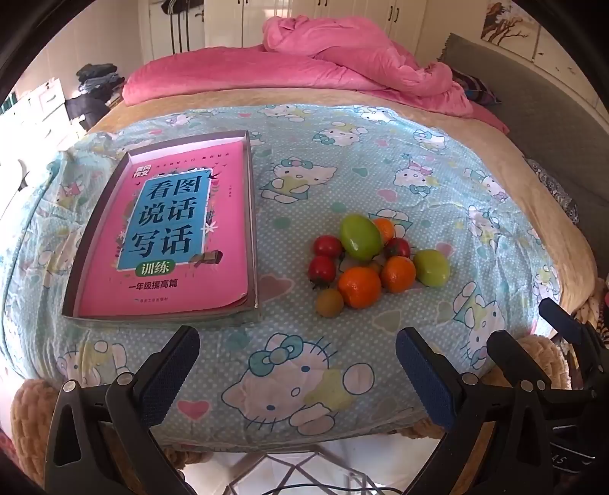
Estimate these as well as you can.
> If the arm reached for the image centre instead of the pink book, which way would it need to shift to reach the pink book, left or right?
Left.
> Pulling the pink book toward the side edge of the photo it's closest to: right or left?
Left.
